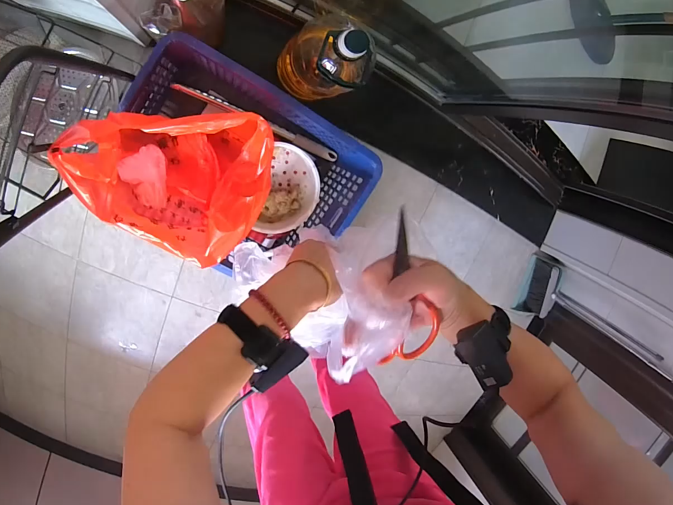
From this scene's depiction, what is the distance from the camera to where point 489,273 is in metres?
1.22

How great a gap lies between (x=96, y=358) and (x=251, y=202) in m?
0.85

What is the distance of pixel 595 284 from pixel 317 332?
1.27 m

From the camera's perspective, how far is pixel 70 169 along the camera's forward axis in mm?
309

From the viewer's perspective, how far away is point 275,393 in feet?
1.89

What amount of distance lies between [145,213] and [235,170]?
23.2 cm

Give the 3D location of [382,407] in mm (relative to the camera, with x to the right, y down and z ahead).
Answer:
(89, 288, 589)

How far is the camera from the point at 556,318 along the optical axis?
1.37 meters

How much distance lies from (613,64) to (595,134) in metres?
0.42

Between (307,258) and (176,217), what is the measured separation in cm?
37.2

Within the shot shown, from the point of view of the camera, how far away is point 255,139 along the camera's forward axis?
0.46m

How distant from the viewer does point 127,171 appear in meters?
0.52

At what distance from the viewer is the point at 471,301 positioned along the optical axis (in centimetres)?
32.0

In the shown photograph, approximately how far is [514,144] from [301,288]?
40.38 inches

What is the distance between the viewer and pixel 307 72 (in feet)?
2.04

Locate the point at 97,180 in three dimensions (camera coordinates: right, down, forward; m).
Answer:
(-0.303, -0.085, 0.353)

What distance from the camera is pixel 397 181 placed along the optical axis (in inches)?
37.20

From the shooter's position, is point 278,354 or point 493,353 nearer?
point 493,353

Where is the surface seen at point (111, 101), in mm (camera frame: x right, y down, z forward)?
(-476, -311, 560)
